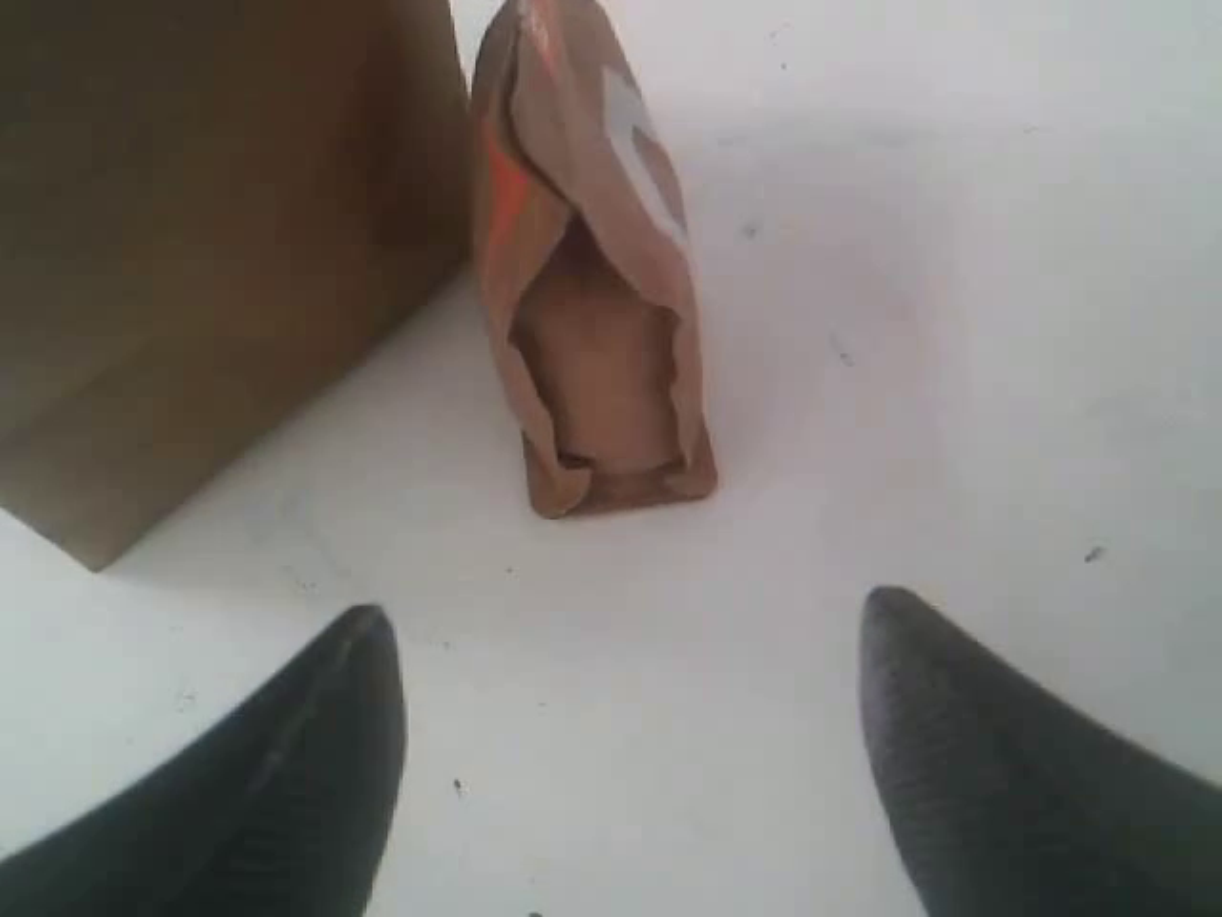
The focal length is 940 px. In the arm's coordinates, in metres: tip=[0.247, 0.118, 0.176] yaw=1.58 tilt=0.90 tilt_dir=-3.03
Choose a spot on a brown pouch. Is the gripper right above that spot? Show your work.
Brown pouch: pixel (579, 201)
Where the gripper would land: (679, 853)
Error right in the picture ≈ -0.012 m
Error up in the picture ≈ 0.120 m
Picture right, in the arm's axes = (cos(yaw), sin(yaw)) = (cos(1.58), sin(1.58)) = (-0.009, 1.000)
Picture up, in the arm's axes = (-sin(yaw), cos(yaw)) = (-1.000, -0.009)
Move = error right · picture right + error up · picture up = -0.012 · (-0.009, 1.000) + 0.120 · (-1.000, -0.009) = (-0.120, -0.013) m
New position = tip + move = (0.247, 0.118) + (-0.120, -0.013) = (0.127, 0.105) m
Distance to move = √((-0.120)² + (-0.013)²) = 0.121 m
Lined up (within 0.02 m)? 0.121 ≥ 0.02, so no
